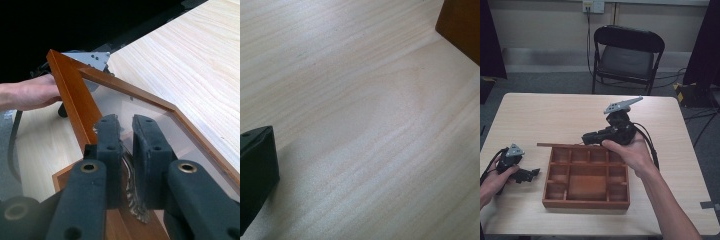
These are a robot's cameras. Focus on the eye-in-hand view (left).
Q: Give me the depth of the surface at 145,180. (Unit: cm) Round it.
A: approx. 8 centimeters
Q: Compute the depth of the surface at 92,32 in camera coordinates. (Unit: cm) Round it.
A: approx. 98 centimeters
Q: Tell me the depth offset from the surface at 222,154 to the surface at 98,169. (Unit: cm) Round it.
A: approx. -24 centimeters
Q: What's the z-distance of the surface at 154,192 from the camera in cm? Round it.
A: approx. 8 centimeters
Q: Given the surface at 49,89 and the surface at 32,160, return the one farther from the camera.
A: the surface at 32,160
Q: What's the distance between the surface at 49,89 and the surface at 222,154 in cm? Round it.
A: approx. 27 centimeters
